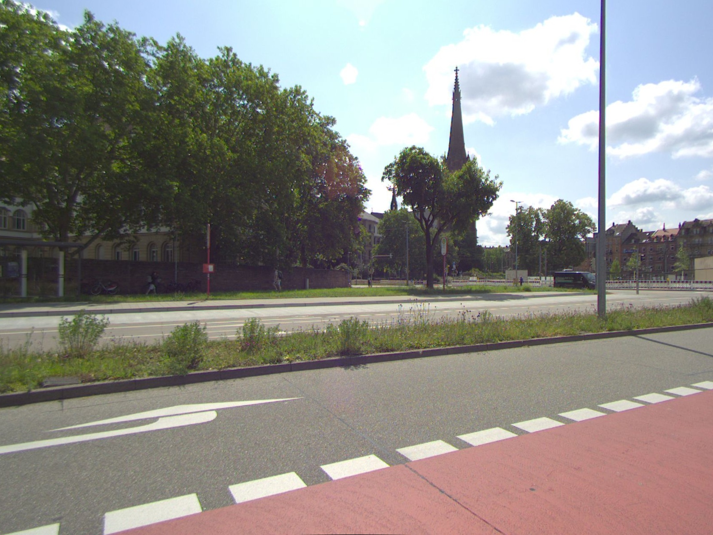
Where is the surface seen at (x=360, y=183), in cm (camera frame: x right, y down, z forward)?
(45, -850, 4654)

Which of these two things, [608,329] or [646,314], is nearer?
[608,329]

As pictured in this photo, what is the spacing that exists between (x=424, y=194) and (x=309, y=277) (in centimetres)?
2020

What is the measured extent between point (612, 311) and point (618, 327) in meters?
3.10

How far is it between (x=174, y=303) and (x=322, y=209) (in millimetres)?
25454

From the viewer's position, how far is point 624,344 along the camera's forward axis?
29.1ft

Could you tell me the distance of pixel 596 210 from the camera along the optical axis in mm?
12099

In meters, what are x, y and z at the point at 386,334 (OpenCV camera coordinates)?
(0.54, 1.15, 7.84)

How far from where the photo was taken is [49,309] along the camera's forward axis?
16.0 m

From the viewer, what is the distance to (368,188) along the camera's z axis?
46.7 m

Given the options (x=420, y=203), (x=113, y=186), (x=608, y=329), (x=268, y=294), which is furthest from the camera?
(x=420, y=203)

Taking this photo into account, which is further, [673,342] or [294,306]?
[294,306]

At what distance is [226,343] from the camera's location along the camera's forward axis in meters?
7.48

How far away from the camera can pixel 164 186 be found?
2589cm

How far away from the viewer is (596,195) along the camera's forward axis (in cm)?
1215

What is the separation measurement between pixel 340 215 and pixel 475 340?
144 feet

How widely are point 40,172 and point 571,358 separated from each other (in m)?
29.2

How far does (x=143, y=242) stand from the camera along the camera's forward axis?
50930 millimetres

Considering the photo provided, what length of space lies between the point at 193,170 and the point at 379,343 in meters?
25.6

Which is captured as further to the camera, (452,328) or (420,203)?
(420,203)

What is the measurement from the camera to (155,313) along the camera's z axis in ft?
52.5

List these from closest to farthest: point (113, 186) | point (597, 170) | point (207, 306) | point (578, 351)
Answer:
point (578, 351), point (597, 170), point (207, 306), point (113, 186)

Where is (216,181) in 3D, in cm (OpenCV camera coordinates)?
(-1026, -606, 3230)
